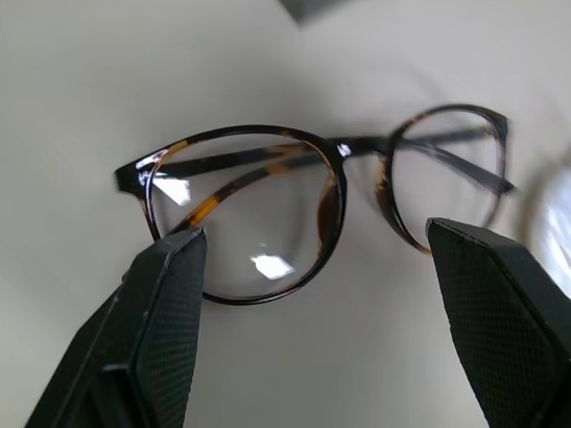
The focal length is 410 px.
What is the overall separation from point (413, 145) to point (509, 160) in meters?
0.048

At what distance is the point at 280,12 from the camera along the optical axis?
145 mm

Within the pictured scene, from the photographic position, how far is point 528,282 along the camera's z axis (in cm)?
6.7

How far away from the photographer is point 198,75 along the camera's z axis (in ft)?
0.417

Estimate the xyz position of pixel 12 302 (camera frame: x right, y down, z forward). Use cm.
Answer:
(-6.5, 2.1, 9.4)

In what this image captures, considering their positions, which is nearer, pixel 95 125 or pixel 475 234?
pixel 475 234

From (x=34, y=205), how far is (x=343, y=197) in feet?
0.290

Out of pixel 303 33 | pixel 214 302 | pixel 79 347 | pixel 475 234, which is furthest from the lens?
pixel 303 33

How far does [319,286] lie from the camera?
12.2 centimetres

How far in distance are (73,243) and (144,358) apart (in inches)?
2.18

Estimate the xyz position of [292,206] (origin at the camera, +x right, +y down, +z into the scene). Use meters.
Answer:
(0.002, -0.002, 0.128)

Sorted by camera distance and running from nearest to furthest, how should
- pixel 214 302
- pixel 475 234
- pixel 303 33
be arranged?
pixel 475 234, pixel 214 302, pixel 303 33

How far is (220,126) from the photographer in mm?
126

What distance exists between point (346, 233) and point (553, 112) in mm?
128

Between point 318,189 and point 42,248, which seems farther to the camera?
point 318,189

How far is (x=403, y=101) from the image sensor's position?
0.154 meters

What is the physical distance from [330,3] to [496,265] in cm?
12.1

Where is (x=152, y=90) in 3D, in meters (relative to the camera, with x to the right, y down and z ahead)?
(-0.039, -0.037, 0.121)

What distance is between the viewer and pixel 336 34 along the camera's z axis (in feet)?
0.494

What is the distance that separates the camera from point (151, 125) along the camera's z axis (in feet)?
0.388

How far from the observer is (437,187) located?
0.492 ft

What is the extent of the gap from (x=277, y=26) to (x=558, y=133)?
135mm

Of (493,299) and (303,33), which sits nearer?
(493,299)
